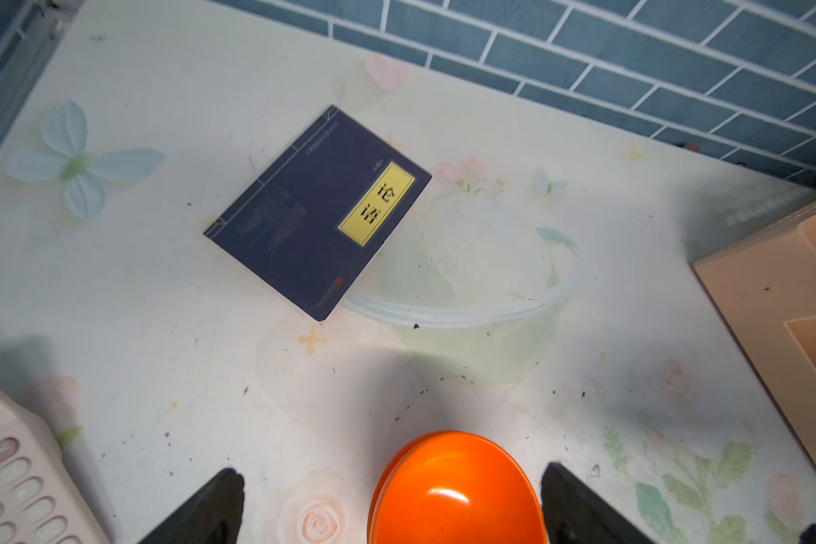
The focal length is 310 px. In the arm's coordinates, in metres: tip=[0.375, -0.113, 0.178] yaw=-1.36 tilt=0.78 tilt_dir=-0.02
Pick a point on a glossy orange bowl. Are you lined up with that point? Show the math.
Glossy orange bowl: pixel (453, 498)
Where the gripper would land if lowered vertically: (346, 417)
Gap right in the picture ~ 0.081 m
Gap up in the picture ~ -0.054 m
Picture right, in the arm's axes = (cos(yaw), sin(yaw)) = (cos(-1.36), sin(-1.36)) = (0.209, -0.978)
Picture up, in the arm's axes = (-sin(yaw), cos(yaw)) = (0.978, 0.209)
Move = gap right * picture right + gap up * picture up = 0.081 * (0.209, -0.978) + (-0.054) * (0.978, 0.209) = (-0.036, -0.091) m
New position = tip + move = (0.375, -0.113) + (-0.036, -0.091) = (0.339, -0.204) m
Length of the move = sqrt((-0.036)**2 + (-0.091)**2) = 0.098 m
Lined up (within 0.02 m)? 0.098 >= 0.02, so no
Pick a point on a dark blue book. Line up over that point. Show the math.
Dark blue book: pixel (310, 222)
Where the gripper would land if lowered vertically: (346, 417)
Gap right in the picture ~ -0.040 m
Gap up in the picture ~ 0.159 m
Picture right, in the arm's axes = (cos(yaw), sin(yaw)) = (cos(-1.36), sin(-1.36)) = (0.209, -0.978)
Picture up, in the arm's axes = (-sin(yaw), cos(yaw)) = (0.978, 0.209)
Move = gap right * picture right + gap up * picture up = -0.040 * (0.209, -0.978) + 0.159 * (0.978, 0.209) = (0.147, 0.072) m
New position = tip + move = (0.375, -0.113) + (0.147, 0.072) = (0.522, -0.041) m
Length of the move = sqrt(0.147**2 + 0.072**2) = 0.164 m
Already lined up (within 0.02 m)? 0.164 >= 0.02, so no
